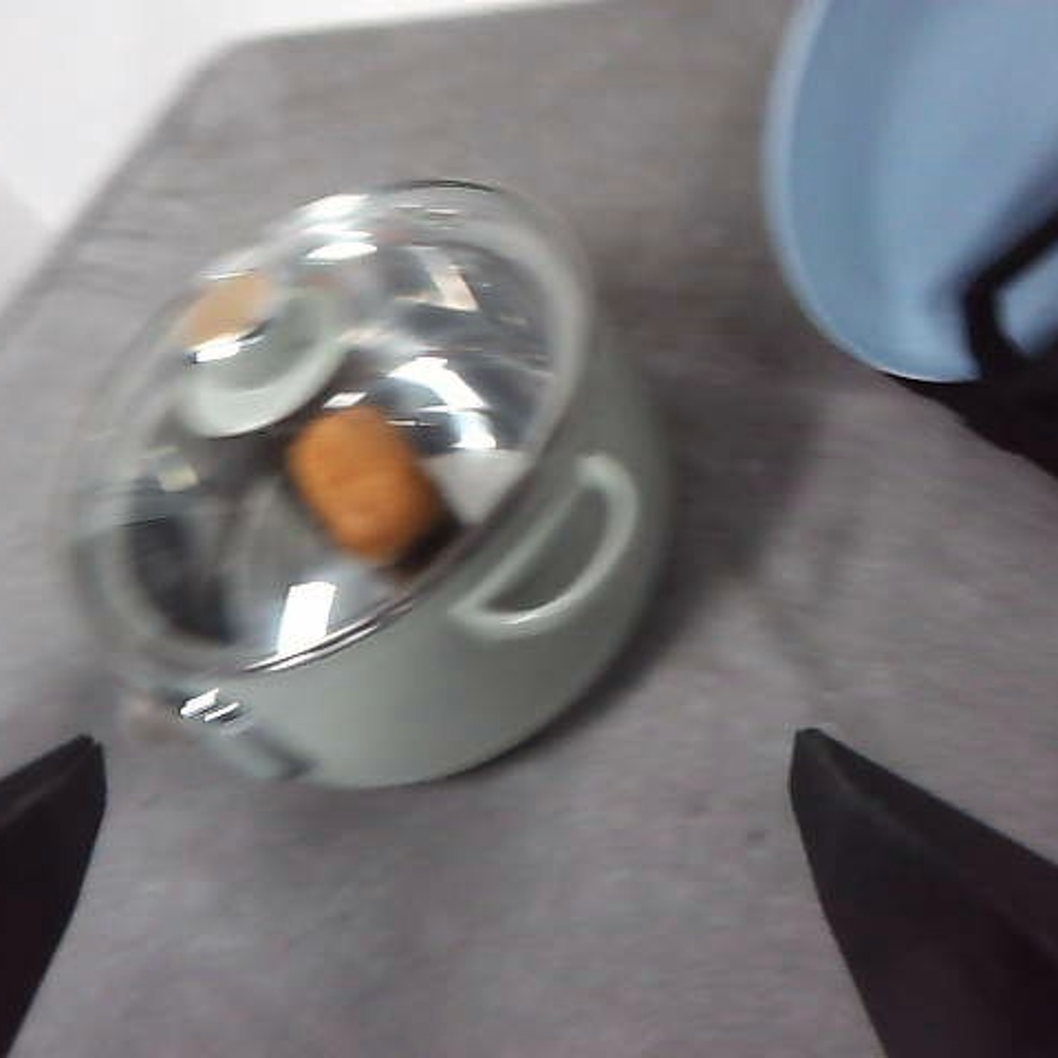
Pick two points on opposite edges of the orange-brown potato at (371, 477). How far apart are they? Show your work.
True size ≈ 5.1 cm
Opposite edges: (318, 518), (411, 448)
Size in the image = sqrt((411 - 318)^2 + (518 - 448)^2) = 116 px
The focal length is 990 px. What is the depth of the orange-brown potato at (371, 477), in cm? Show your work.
Depth = focal length * true size / size in the image = 990 * 5.1 / 116 = 43.5 cm
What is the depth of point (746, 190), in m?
0.563
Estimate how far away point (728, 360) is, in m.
0.503
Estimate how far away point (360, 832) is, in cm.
44.9
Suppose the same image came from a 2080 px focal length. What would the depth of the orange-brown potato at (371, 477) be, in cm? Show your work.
Depth = focal length * true size / size in the image = 2080 * 5.1 / 116 = 91.4 cm
